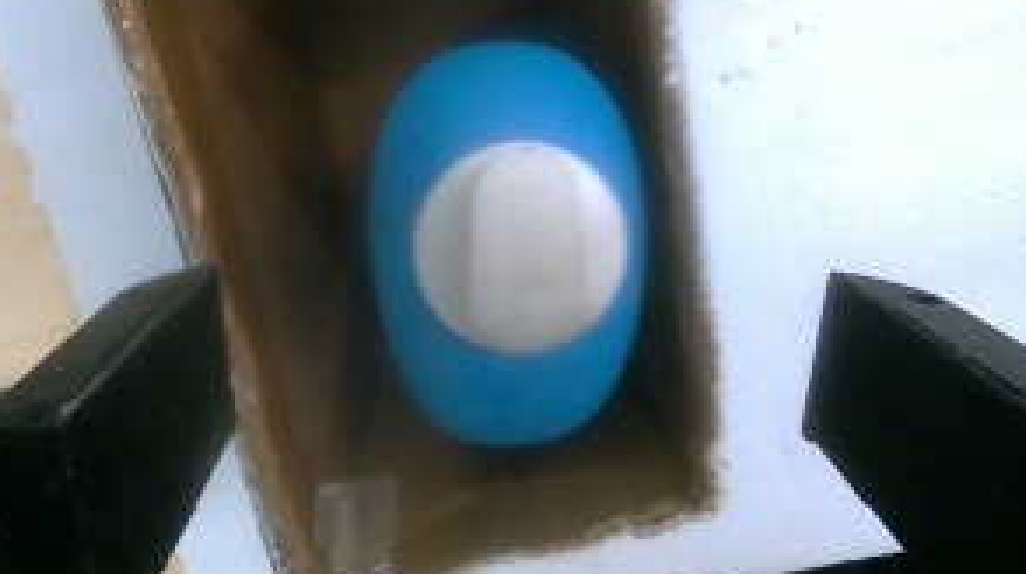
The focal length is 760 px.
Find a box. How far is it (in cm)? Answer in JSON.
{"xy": [306, 19], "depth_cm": 29.2}
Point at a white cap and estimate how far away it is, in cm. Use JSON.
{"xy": [520, 232], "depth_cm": 11.9}
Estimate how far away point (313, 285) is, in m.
0.225
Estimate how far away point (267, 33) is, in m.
0.235
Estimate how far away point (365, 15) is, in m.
0.292
